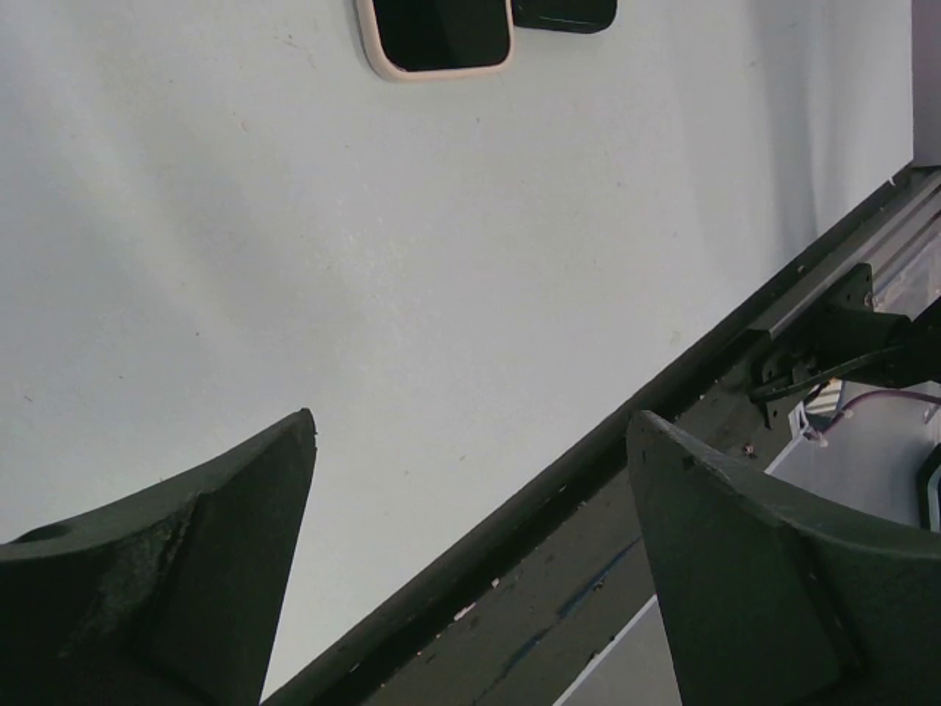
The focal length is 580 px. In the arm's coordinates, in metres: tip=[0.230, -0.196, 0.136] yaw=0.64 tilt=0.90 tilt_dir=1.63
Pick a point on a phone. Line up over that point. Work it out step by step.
Phone: at (419, 40)
Where the gripper would land: (308, 359)
Gap right in the image ~ 0.053 m
Gap up in the image ~ 0.138 m
Image right, in the arm's axes = (cos(yaw), sin(yaw)) = (cos(0.64), sin(0.64)) = (0.802, 0.597)
Image up, in the arm's axes = (-sin(yaw), cos(yaw)) = (-0.597, 0.802)
Move = gap right * image right + gap up * image up = 0.053 * (0.802, 0.597) + 0.138 * (-0.597, 0.802) = (-0.040, 0.142) m
Goal = tip + move = (0.230, -0.196) + (-0.040, 0.142) = (0.190, -0.054) m
Distance to move = sqrt((-0.040)**2 + 0.142**2) = 0.148 m
Lined up already (within 0.02 m)? 0.148 >= 0.02, so no
